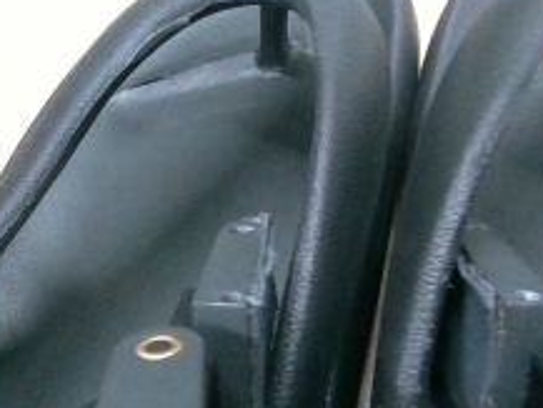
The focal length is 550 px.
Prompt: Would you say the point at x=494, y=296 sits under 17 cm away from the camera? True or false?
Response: True

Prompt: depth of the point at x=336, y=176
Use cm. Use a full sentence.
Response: The camera is separated from the point at x=336, y=176 by 8.6 cm.

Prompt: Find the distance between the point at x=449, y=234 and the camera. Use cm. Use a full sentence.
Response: Relative to the camera, the point at x=449, y=234 sits at a depth of 8.0 cm.

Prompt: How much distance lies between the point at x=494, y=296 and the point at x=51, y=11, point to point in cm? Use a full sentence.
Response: In the real scene, the point at x=494, y=296 and the point at x=51, y=11 are separated by 23.6 cm, point to point.

